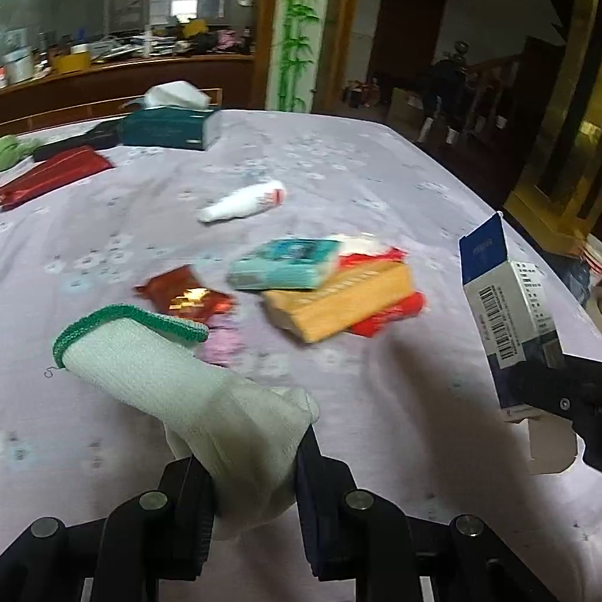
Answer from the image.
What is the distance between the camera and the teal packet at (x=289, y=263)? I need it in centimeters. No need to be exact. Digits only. 26
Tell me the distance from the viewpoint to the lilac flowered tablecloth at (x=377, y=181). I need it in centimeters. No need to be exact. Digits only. 47
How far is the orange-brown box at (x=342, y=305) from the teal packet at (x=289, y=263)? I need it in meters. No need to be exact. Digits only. 0.05
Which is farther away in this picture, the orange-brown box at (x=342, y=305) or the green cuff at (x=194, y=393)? orange-brown box
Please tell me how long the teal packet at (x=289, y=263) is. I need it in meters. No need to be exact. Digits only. 0.08
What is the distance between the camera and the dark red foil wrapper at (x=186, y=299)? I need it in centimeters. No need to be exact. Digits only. 24
